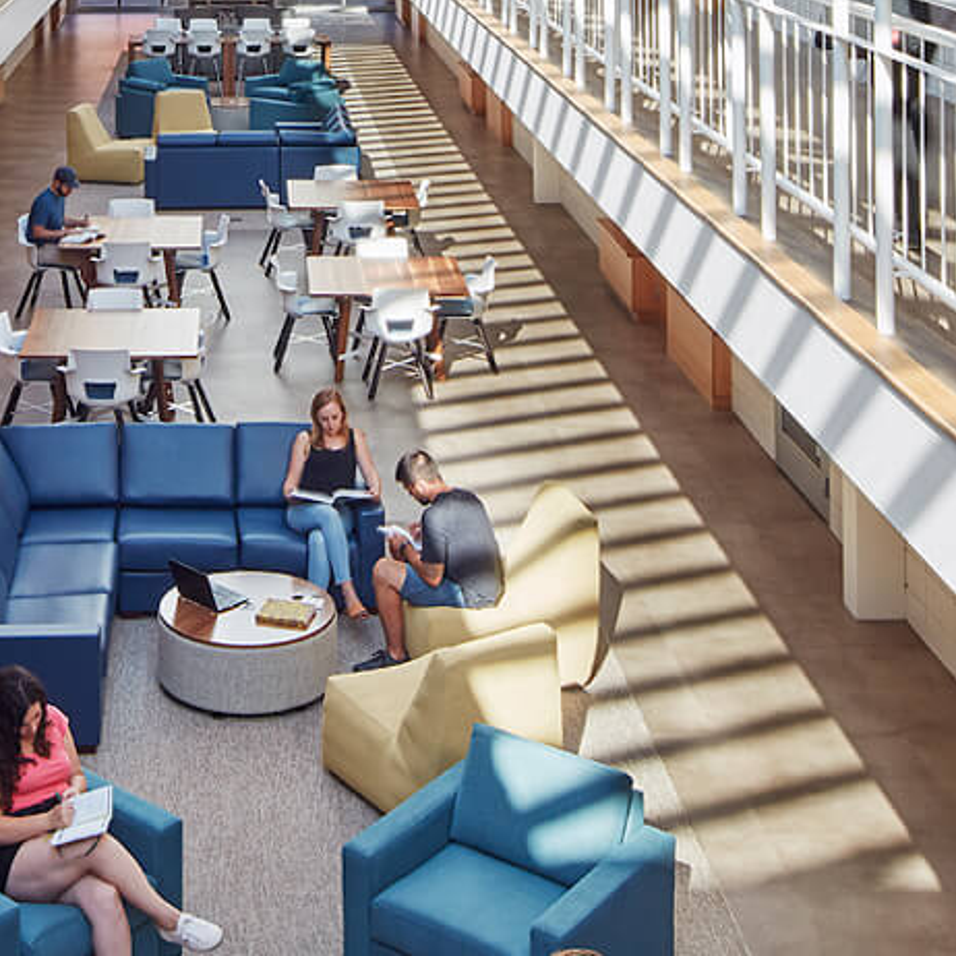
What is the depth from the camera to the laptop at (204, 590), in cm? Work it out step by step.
Edge pixels: (168, 570), (249, 604)
Physical size across the line of sight ≈ 41.2 cm
Size in the image = √((249 - 168)² + (604 - 570)²) = 88 px
Focal length ≈ 2090 px
Depth = focal length × physical size / size in the image = 2090 × 41.2 / 88 = 978.5 cm
